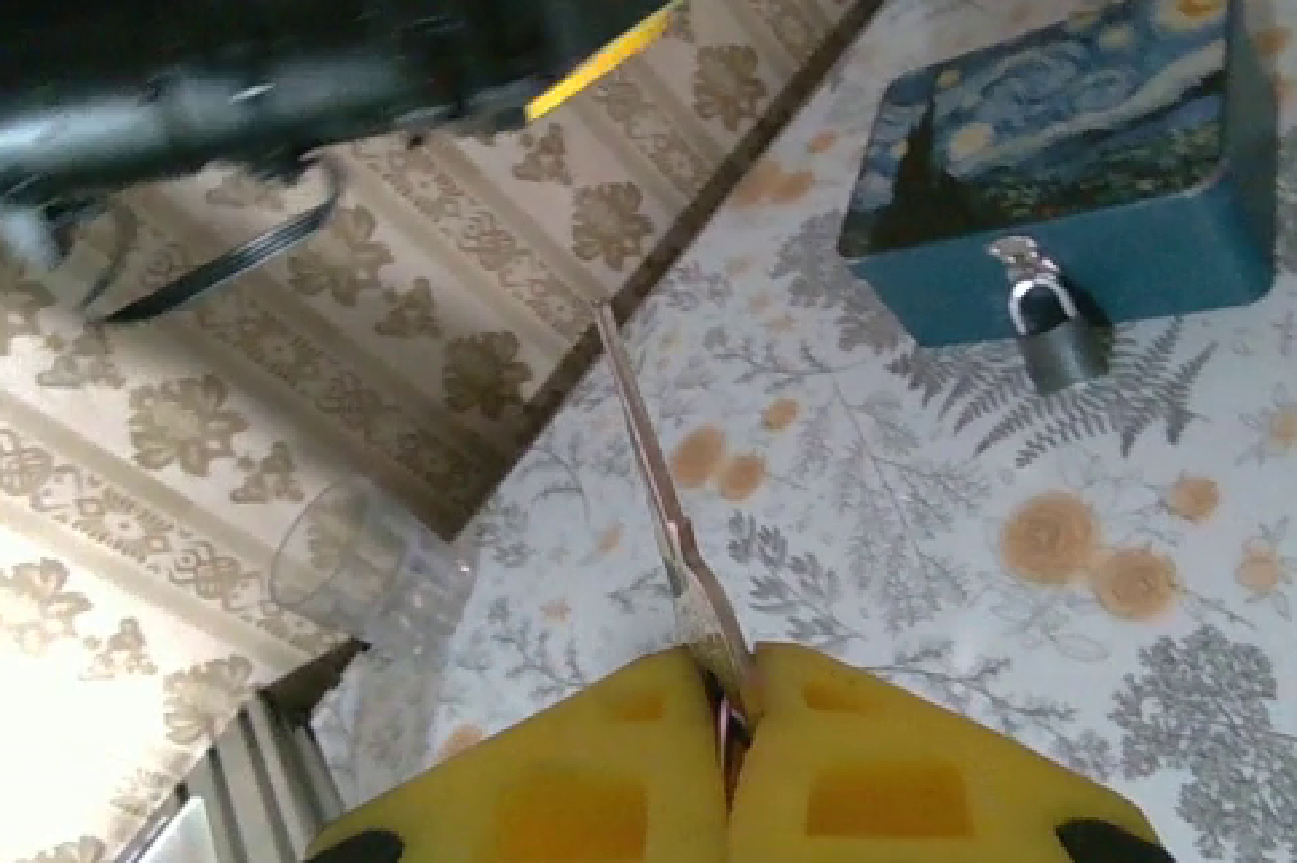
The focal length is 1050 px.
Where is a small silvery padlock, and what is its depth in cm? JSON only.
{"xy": [1059, 344], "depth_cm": 44.5}
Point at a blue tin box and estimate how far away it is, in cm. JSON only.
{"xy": [1108, 135], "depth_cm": 42.9}
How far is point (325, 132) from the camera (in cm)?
27.9
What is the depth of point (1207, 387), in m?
0.417
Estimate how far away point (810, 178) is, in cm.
68.4
